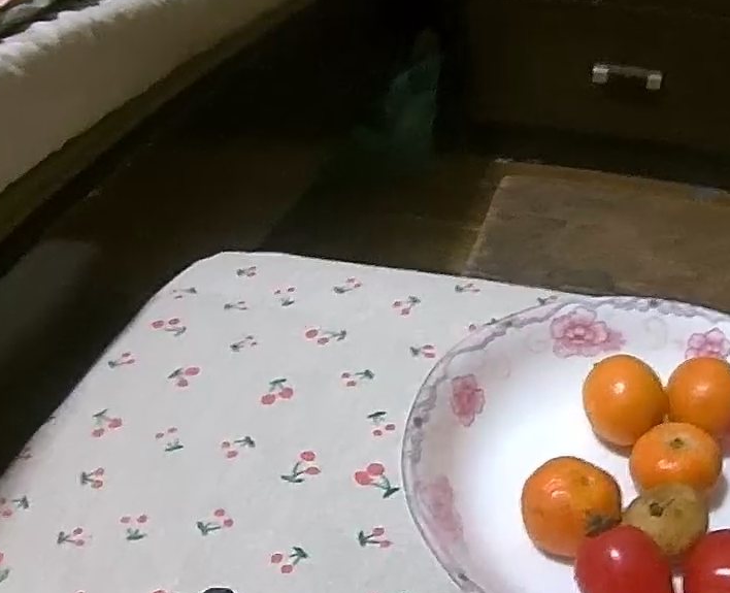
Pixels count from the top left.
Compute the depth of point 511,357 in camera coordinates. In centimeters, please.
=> 30.6 centimetres
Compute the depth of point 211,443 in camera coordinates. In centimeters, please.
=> 30.9 centimetres
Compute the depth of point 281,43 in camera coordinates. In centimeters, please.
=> 62.7 centimetres
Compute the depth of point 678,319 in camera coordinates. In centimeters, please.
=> 31.2 centimetres
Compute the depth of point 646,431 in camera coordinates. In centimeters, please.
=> 27.1 centimetres
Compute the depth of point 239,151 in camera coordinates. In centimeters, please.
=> 57.3 centimetres
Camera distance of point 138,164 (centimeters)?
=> 44.5 centimetres
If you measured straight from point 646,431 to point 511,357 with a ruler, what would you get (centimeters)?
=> 6.3 centimetres
